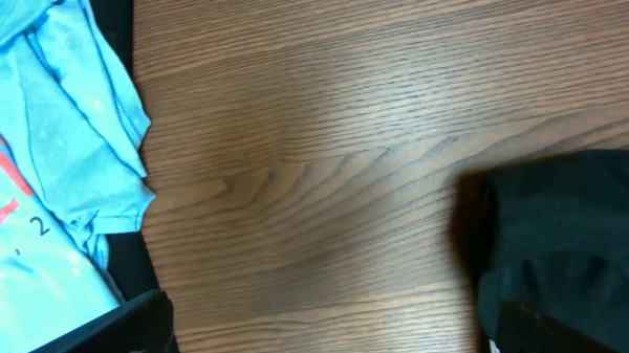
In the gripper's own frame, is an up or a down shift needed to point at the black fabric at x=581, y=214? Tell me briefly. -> Move the gripper down.
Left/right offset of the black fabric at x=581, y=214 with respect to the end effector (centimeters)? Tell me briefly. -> That's 19.2 centimeters right.
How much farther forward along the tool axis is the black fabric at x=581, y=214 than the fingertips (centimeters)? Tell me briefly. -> 15.9 centimeters from the fingertips.
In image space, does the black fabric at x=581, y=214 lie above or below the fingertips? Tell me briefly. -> The black fabric at x=581, y=214 appears above the fingertips in the image.
